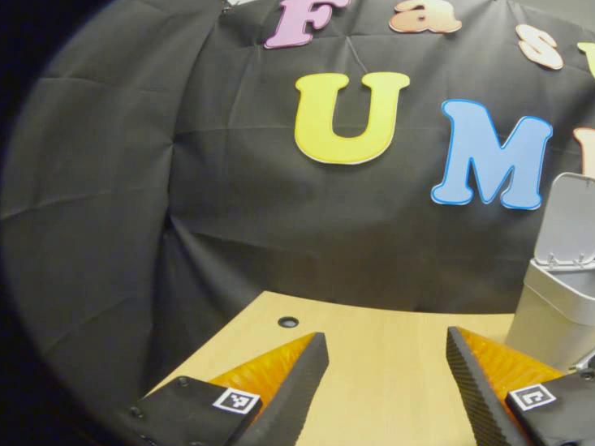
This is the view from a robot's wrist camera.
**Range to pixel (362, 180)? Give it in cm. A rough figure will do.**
68

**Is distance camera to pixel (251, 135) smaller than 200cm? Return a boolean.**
true

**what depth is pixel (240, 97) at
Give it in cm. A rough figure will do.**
76

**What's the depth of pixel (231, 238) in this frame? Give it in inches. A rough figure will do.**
35

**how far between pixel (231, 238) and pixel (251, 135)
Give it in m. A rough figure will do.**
0.39

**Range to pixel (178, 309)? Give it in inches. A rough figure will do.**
41

